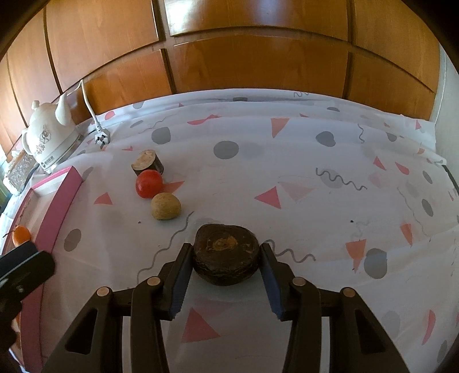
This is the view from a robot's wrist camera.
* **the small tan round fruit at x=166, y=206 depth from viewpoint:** 144 millimetres
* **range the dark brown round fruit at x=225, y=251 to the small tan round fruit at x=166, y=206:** 69 millimetres
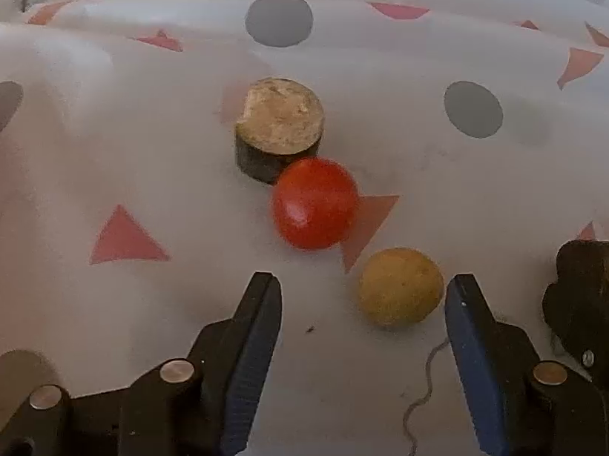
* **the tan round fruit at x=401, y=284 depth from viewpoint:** 133 millimetres
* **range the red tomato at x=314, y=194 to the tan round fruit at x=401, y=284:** 39 millimetres
